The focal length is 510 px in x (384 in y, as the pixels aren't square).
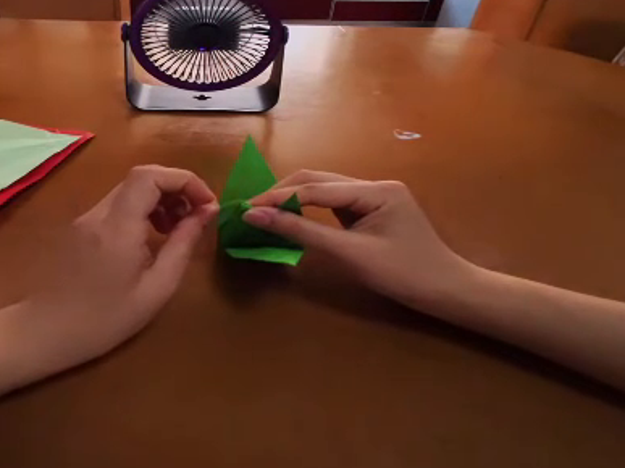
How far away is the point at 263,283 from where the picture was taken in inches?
13.18

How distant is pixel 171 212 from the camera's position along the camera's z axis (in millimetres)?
285

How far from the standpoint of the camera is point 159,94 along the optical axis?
0.510m

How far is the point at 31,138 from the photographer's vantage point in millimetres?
414
